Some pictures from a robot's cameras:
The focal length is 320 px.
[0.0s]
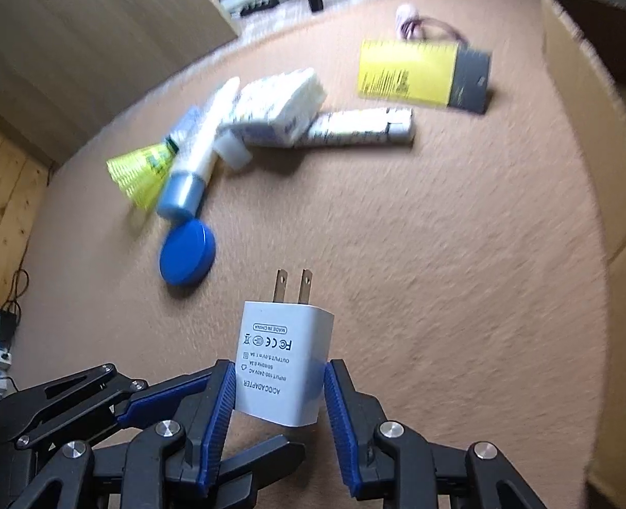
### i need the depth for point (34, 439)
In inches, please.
3

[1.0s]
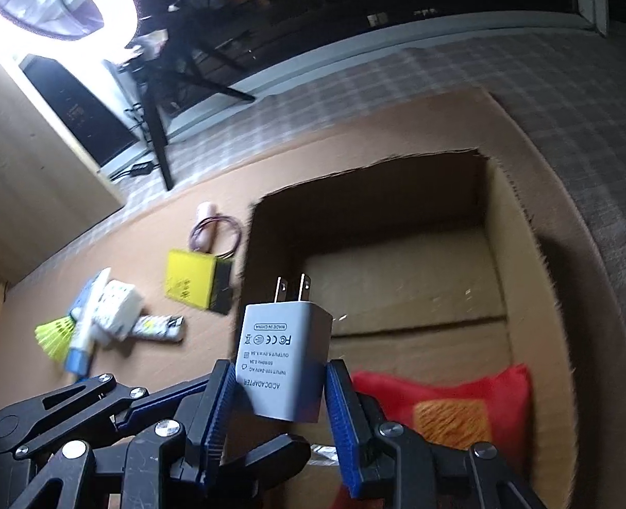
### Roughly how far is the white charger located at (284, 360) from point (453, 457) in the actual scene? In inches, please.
3

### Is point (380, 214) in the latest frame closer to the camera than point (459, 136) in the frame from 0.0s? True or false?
False

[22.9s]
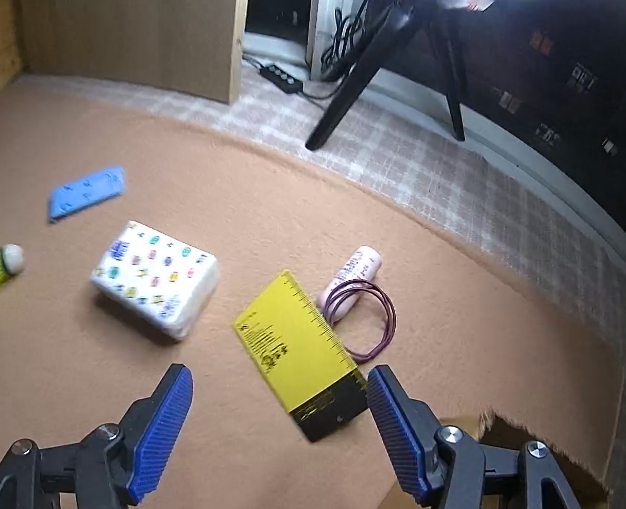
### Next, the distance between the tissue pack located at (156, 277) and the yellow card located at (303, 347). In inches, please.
4

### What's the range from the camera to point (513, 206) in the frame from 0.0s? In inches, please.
6

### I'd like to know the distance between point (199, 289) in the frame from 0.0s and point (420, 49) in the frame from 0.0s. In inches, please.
9

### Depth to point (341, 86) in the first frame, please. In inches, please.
9

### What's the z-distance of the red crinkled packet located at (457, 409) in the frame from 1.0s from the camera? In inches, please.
5

